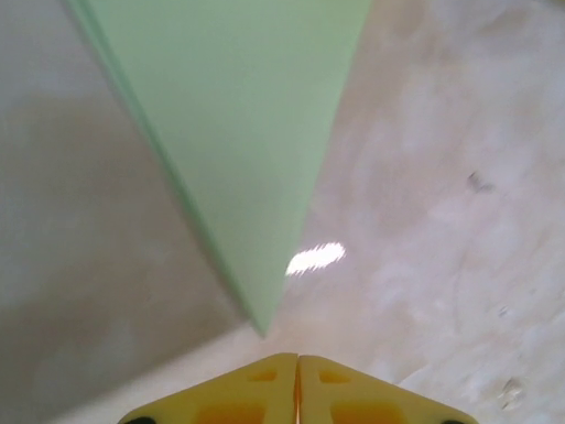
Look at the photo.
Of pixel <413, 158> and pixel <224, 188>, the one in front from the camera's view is pixel <224, 188>.
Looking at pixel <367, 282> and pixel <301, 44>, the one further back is pixel <367, 282>.
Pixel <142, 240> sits 9 cm from the camera.
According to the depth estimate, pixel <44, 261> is 8 cm from the camera.
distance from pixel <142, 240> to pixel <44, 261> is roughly 2 cm
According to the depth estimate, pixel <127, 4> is 8 cm from the camera.
